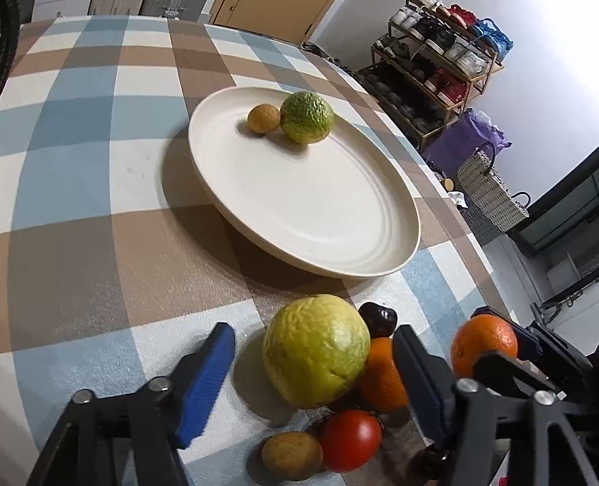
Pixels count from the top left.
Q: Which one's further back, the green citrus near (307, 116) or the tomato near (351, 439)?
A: The green citrus.
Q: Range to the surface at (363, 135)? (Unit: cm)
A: 27.6 centimetres.
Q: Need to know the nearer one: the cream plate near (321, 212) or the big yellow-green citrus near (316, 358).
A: The big yellow-green citrus.
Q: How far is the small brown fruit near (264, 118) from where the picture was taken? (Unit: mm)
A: 212 millimetres.
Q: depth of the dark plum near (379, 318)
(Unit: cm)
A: 15.8 centimetres.
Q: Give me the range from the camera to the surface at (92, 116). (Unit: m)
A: 0.157 metres.
